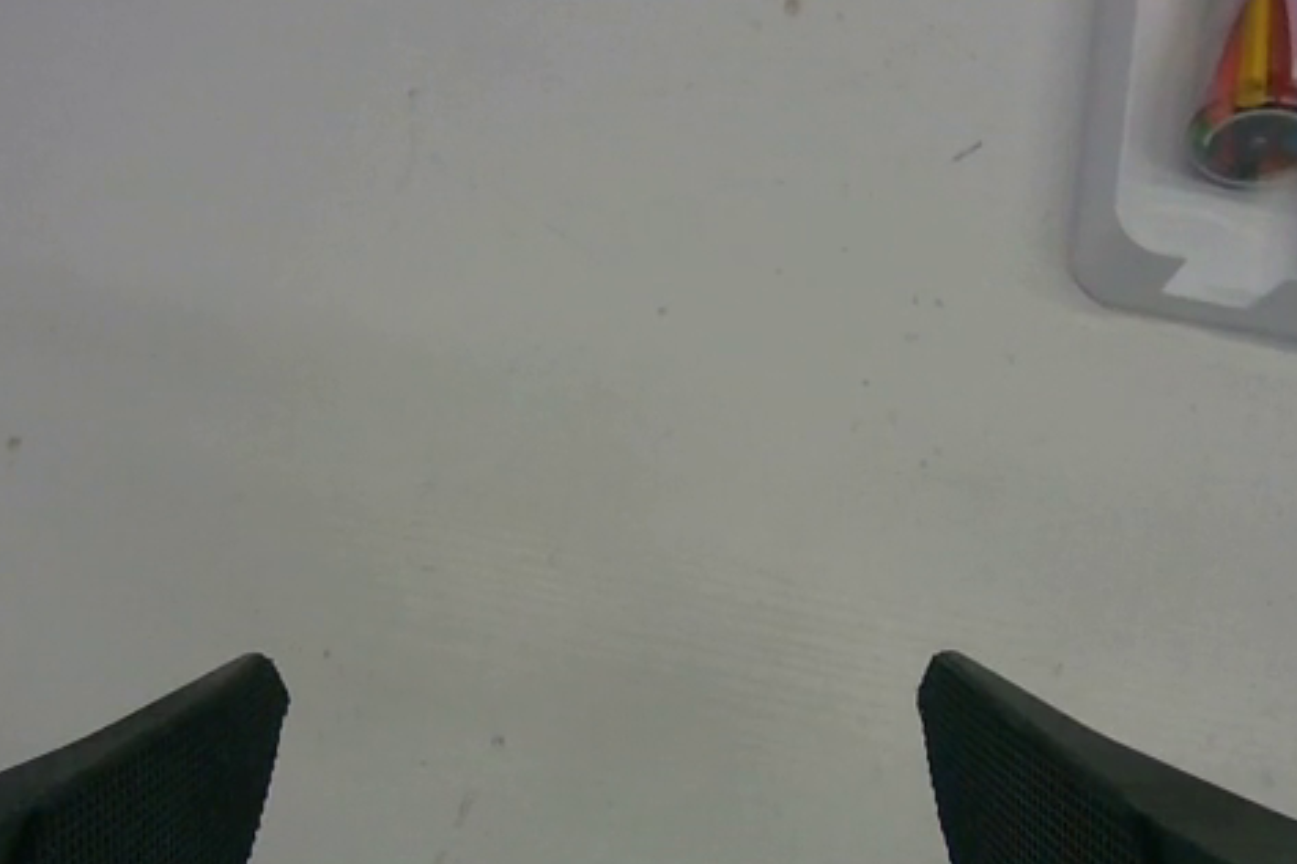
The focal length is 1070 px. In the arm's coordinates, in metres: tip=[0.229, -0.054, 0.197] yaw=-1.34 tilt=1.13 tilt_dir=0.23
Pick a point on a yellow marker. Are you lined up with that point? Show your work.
Yellow marker: at (1254, 23)
Where the gripper would land if lowered straight down: (621, 814)
Gap right in the picture: about 0.205 m
Gap up in the picture: about 0.245 m
Picture right, in the arm's axes = (cos(yaw), sin(yaw)) = (cos(-1.34), sin(-1.34)) = (0.229, -0.973)
Picture up, in the arm's axes = (-sin(yaw), cos(yaw)) = (0.973, 0.229)
Move = gap right * picture right + gap up * picture up = 0.205 * (0.229, -0.973) + 0.245 * (0.973, 0.229) = (0.285, -0.143) m
New position = tip + move = (0.229, -0.054) + (0.285, -0.143) = (0.514, -0.197) m
Distance to move = sqrt(0.285^2 + (-0.143)^2) = 0.319 m
Lined up (within 0.02 m)? 0.319 >= 0.02, so no
